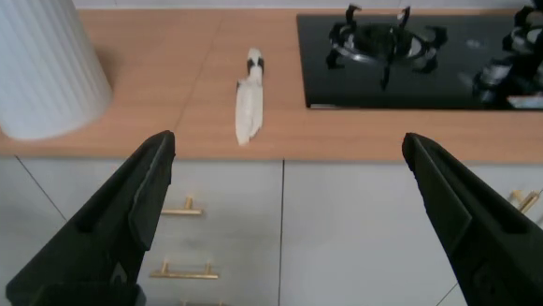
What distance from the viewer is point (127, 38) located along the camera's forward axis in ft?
2.156

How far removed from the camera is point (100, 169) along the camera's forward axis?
466 millimetres

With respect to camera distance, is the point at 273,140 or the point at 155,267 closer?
the point at 273,140

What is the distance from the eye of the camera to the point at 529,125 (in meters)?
0.457

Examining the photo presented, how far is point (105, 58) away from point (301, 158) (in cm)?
45.2

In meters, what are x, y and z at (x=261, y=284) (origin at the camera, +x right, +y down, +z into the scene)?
(-0.028, 0.348, 0.804)

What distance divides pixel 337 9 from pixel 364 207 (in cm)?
55.4

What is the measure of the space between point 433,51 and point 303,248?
48.9 centimetres

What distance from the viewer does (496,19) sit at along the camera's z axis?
73.7 centimetres

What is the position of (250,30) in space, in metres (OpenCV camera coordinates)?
(-0.048, -0.280, 0.686)

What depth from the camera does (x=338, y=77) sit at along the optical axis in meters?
0.532

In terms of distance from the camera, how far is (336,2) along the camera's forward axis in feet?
2.767

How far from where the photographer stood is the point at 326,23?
70.1 centimetres

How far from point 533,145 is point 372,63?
279 millimetres

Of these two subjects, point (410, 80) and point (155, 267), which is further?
point (155, 267)

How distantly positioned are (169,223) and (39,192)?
22.7 centimetres

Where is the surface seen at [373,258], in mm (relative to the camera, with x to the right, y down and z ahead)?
(235, 244, 705)

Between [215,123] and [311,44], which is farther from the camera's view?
[311,44]

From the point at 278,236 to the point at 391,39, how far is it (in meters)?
0.464

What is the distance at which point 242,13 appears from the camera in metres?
0.765

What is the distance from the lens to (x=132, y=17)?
2.471 feet
